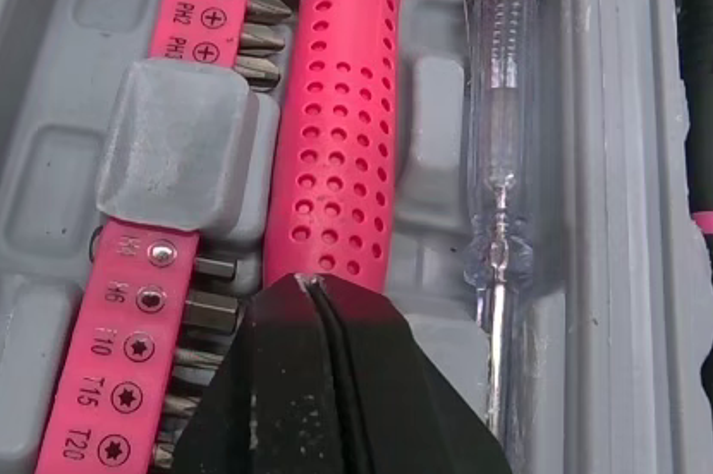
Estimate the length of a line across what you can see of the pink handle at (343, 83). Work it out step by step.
True span ≈ 1.9 cm
Endpoints: (291, 78), (396, 90)
Span in the image = √((396 − 291)² + (90 − 78)²) = 106 px
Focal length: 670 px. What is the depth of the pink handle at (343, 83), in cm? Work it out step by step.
Depth = focal length × true span / span in the image = 670 × 1.9 / 106 = 12.0 cm
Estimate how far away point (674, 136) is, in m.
0.119
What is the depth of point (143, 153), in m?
0.110
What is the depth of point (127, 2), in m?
0.135
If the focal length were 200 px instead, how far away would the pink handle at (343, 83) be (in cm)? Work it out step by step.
Depth = focal length × true span / span in the image = 200 × 1.9 / 106 = 3.6 cm
